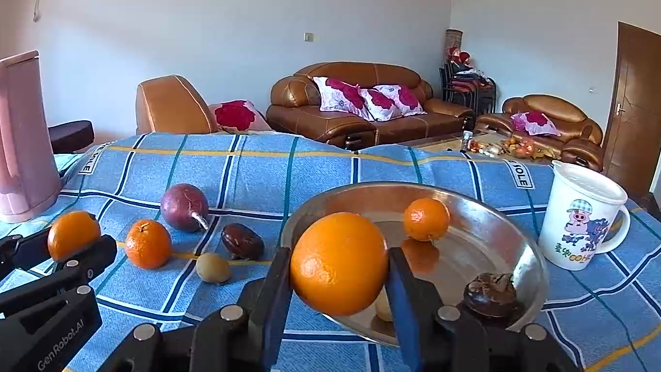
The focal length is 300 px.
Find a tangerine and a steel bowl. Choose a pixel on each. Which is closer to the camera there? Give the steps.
Tangerine: pixel (340, 255), depth ≈ 10.1 cm
Steel bowl: pixel (480, 242), depth ≈ 29.2 cm
Depths: 10.1 < 29.2
Closer: tangerine
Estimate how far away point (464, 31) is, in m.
3.83
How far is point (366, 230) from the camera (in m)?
0.11
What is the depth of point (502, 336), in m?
0.07
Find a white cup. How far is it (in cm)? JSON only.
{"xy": [586, 200], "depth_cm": 21.7}
